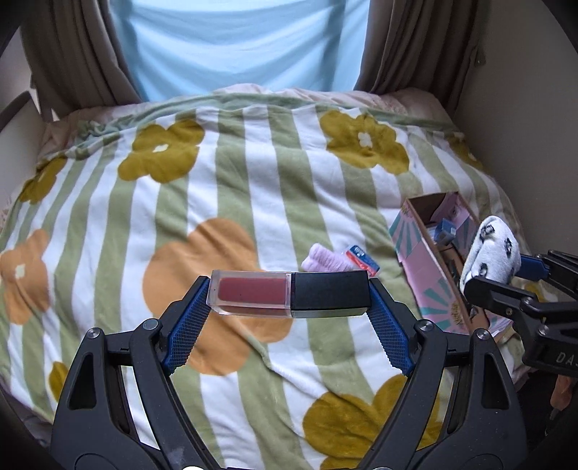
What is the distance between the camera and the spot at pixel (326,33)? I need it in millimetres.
Around 720 millimetres.
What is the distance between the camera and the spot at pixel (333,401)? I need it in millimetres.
Around 246 millimetres.
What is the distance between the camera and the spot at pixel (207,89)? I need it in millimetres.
Around 854 millimetres.
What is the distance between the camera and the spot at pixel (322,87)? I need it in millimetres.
Around 950 millimetres.
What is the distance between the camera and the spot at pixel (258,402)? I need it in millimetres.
Around 240 millimetres.
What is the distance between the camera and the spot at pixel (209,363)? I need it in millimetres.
Around 281 millimetres.
